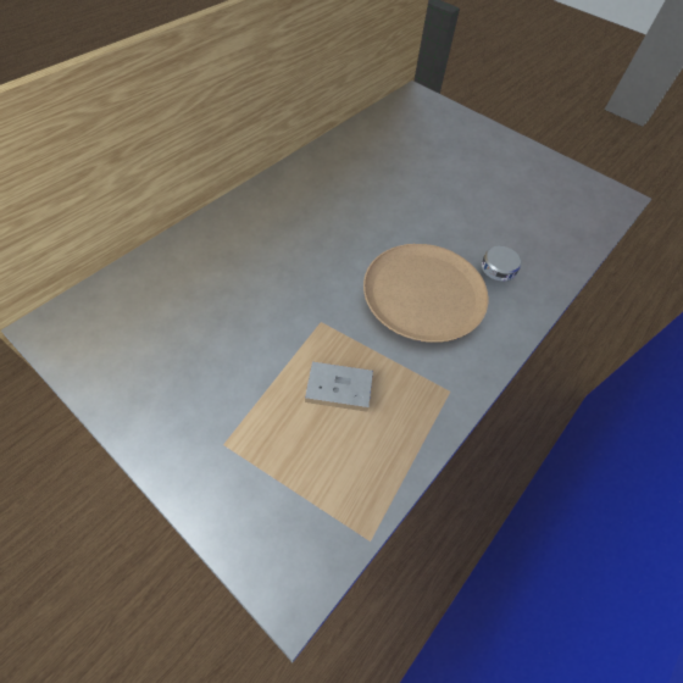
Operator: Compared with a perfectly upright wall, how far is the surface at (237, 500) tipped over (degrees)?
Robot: 90 deg
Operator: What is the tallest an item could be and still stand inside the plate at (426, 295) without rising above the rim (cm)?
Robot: 1.5 cm
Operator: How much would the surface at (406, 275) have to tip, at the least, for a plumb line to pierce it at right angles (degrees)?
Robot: 0 deg
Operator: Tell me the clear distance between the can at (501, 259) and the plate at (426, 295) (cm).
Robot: 2.5 cm
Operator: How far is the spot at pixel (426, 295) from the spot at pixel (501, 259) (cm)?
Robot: 20.1 cm
